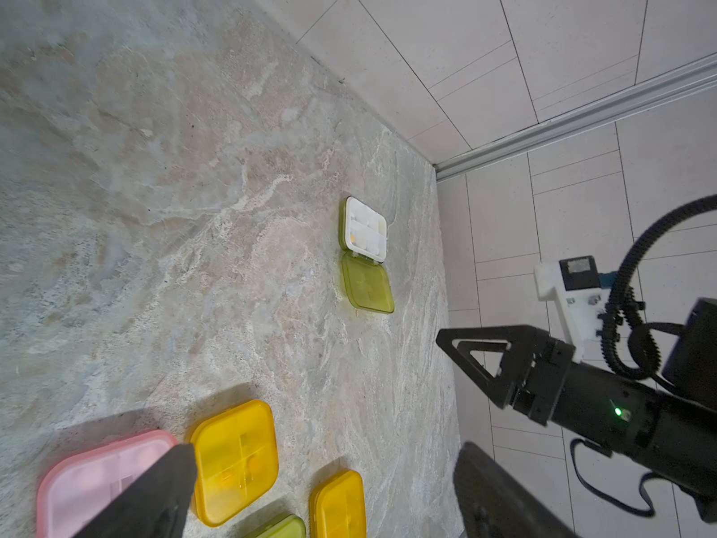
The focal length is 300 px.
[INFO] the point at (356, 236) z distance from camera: 15.7 inches
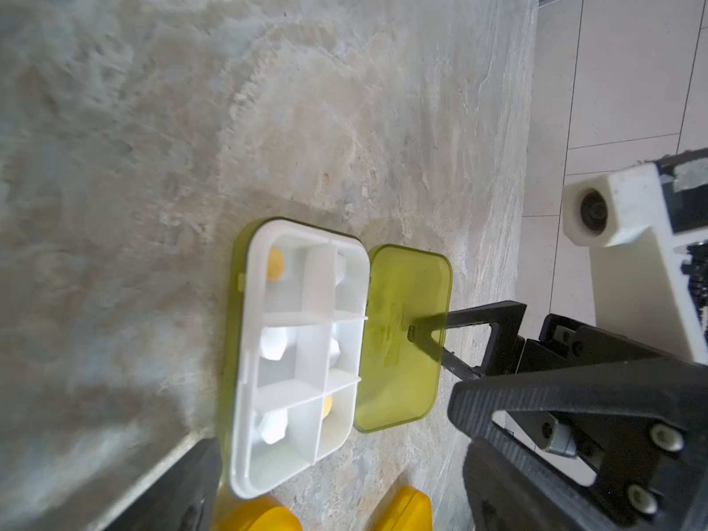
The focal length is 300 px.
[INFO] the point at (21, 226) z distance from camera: 2.4 inches
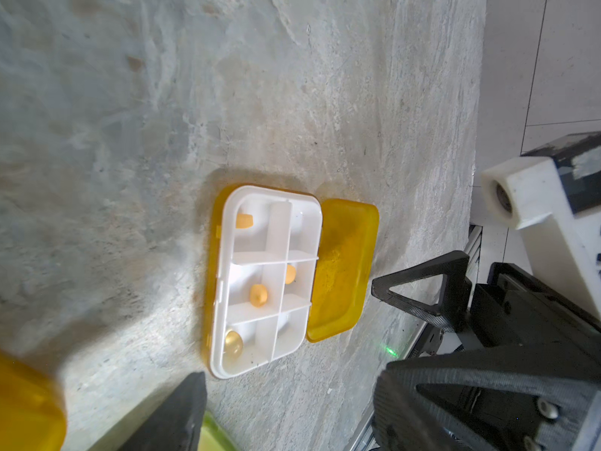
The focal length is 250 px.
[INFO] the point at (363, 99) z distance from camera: 7.1 inches
